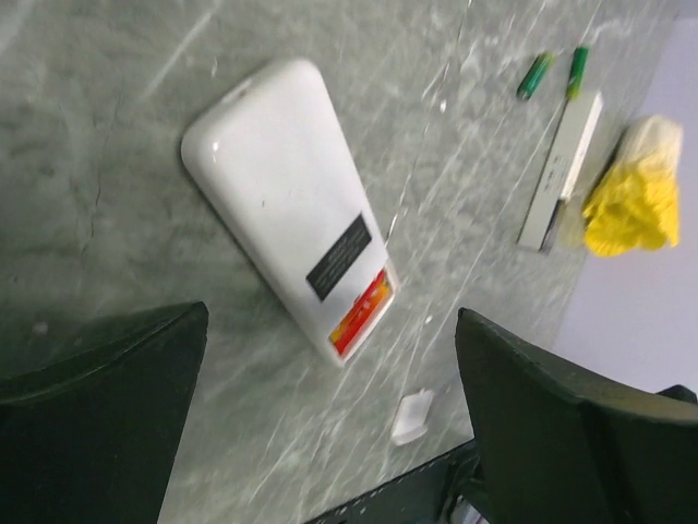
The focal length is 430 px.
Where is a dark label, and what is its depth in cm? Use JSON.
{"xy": [354, 239], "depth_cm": 17.9}
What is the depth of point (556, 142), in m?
0.390
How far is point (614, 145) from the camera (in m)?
0.619
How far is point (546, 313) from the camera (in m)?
0.597
